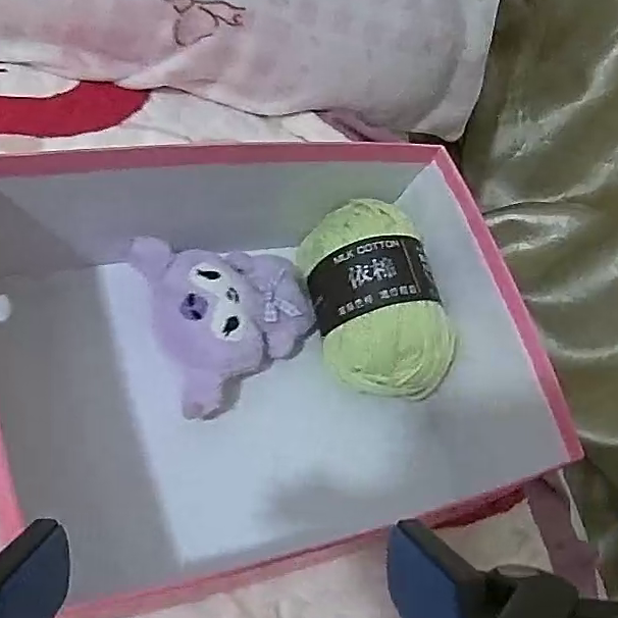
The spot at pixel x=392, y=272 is 0.070 metres above the bed.
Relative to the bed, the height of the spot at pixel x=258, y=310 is 0.029 metres.
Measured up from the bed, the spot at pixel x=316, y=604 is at 0.000 metres.
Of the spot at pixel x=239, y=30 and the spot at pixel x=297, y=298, the spot at pixel x=239, y=30 is higher.
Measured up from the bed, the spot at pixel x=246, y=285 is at 0.032 metres.
